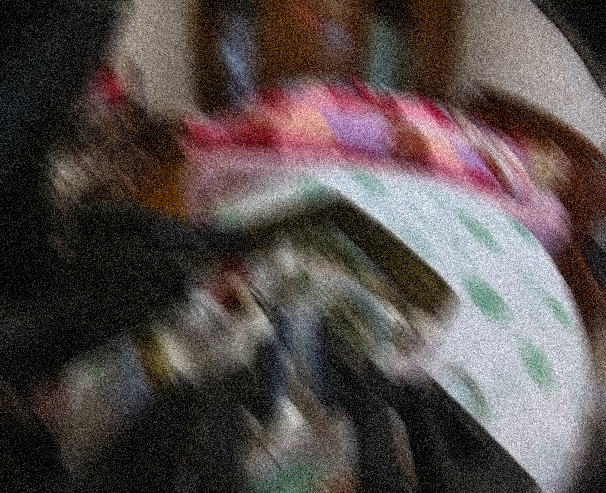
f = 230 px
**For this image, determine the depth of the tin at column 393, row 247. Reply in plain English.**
In camera coordinates, the tin at column 393, row 247 has a depth of 183 millimeters.

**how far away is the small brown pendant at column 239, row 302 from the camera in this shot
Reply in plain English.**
The camera sees the small brown pendant at column 239, row 302 at a depth of 172 millimeters.

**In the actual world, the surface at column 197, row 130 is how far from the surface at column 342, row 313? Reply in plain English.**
Measured in 3D, the distance from the surface at column 197, row 130 to the surface at column 342, row 313 is 883 millimeters.

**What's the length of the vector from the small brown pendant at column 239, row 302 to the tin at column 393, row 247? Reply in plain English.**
The real-world distance between the small brown pendant at column 239, row 302 and the tin at column 393, row 247 is approximately 133 millimeters.

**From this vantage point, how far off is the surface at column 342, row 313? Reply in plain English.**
Measured from the camera, the surface at column 342, row 313 is 159 millimeters away.

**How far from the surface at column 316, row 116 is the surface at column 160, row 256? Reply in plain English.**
From the surface at column 160, row 256 to the surface at column 316, row 116 it is 808 millimeters.

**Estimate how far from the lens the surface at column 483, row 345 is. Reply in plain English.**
From the viewpoint of this photo, the surface at column 483, row 345 is 151 millimeters away.

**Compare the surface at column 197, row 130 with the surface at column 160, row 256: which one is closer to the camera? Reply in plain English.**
Between the surface at column 160, row 256 and the surface at column 197, row 130, the nearer to the camera turns out to be the surface at column 160, row 256.

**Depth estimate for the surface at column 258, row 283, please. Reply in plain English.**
From the look of it, the surface at column 258, row 283 is 183 millimeters from the camera.

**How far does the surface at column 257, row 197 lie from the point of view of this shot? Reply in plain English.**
The picture puts the surface at column 257, row 197 at a depth of 276 millimeters.

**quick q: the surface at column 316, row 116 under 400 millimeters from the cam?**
no

